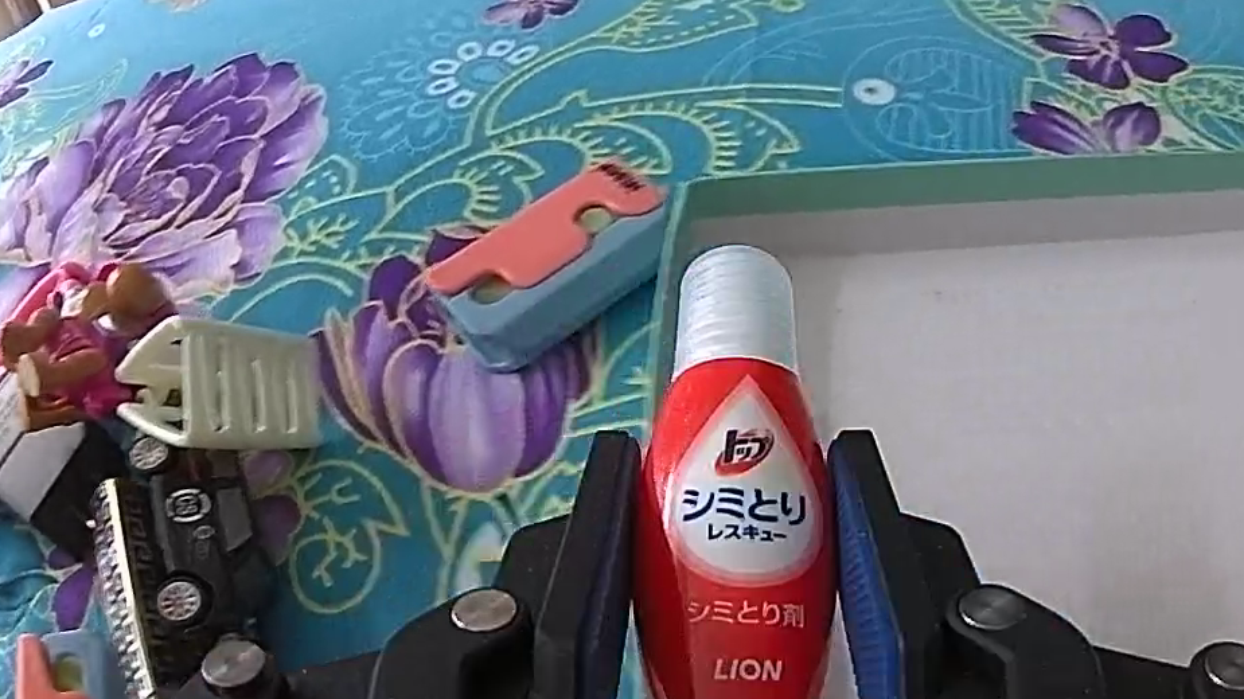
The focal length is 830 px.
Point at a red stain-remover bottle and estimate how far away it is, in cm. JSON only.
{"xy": [730, 590], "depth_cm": 9.4}
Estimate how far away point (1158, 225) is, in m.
0.23
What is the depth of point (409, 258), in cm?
25.1
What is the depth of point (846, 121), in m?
0.28
